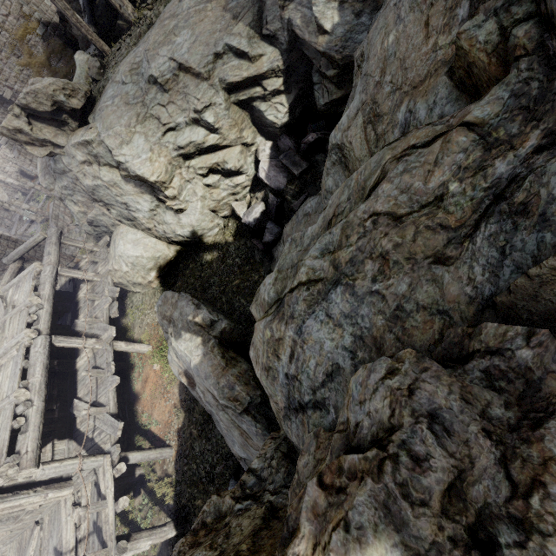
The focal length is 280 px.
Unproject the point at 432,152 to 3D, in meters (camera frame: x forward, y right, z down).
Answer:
(2.40, 1.33, -1.08)

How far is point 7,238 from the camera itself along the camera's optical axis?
1820 centimetres

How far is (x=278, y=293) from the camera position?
324cm

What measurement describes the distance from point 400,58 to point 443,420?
478 cm

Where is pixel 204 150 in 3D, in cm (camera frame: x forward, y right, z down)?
(1049, -277, -480)

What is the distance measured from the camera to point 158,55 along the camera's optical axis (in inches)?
370

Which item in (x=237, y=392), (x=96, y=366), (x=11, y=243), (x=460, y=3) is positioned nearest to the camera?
(x=460, y=3)

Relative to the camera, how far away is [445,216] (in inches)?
84.7

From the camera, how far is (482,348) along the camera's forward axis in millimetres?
1281

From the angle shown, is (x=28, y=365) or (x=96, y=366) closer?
(x=28, y=365)

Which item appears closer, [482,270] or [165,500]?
[482,270]

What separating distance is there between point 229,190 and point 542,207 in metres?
10.8

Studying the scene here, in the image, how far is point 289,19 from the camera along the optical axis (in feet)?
25.7

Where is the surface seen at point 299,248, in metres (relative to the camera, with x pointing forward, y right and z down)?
(3.62, 0.28, -0.39)

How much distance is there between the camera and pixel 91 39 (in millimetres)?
12062

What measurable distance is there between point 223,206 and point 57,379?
10092 mm

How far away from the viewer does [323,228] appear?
328 cm

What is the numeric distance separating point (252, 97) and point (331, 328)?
32.3 feet

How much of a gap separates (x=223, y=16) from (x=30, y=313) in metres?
12.9

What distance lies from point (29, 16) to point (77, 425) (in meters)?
25.3

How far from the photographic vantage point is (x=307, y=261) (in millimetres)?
2809

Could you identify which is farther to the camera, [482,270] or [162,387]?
[162,387]

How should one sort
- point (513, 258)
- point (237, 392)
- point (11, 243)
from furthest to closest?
1. point (11, 243)
2. point (237, 392)
3. point (513, 258)
